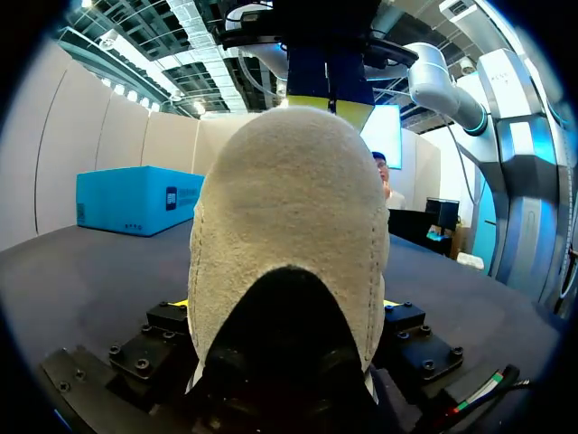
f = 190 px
Kindly provide the distance between the spot at (432,156) and the spot at (435,180). Measure in metres. Just the number. -> 0.36
Could you tell me how far apart the spot at (182,128) and the spot at (153,89) really are (metres)? Just the number. -> 4.13
How far is the spot at (292,72) from the spot at (168,341) (metres)? Just the number. -> 0.13
Do you think the spot at (153,89) or the spot at (432,156) is closer to the camera? -> spot at (432,156)
